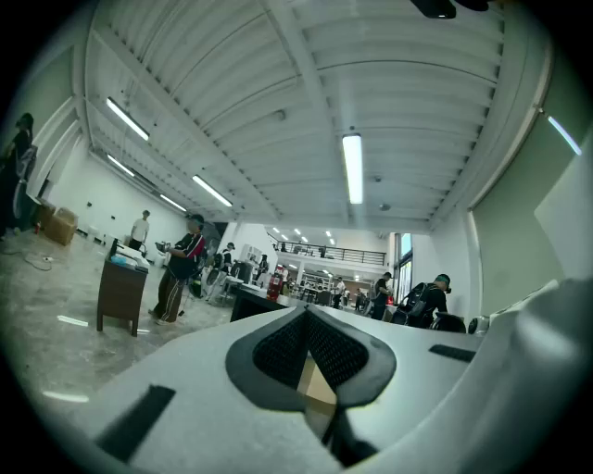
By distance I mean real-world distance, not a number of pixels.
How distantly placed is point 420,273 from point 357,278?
2059 mm

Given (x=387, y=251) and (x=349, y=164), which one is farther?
(x=387, y=251)

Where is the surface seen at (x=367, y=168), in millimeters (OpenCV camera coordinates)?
(994, -1008, 1821)

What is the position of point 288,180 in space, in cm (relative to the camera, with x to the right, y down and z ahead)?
(-21.1, -106.2, 256.2)

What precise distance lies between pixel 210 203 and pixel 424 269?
21.644ft

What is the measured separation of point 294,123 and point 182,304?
3.762 metres

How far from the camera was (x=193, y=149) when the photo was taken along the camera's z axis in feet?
6.784

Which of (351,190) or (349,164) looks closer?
(349,164)

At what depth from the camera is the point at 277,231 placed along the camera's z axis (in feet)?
16.029

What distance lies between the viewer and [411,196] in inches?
79.71

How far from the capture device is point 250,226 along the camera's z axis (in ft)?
15.115

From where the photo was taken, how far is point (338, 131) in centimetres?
143.4

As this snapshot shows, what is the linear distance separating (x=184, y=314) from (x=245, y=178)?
2.892 meters

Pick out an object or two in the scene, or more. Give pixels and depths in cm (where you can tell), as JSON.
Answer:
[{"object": "dark wooden cabinet", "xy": [120, 295]}, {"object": "long ceiling strip light", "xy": [352, 167], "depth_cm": 153.1}]

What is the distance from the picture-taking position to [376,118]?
1.136 metres

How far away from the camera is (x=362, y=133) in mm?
1362

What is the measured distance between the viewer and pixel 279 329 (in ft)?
0.246

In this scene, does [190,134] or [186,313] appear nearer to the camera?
[190,134]
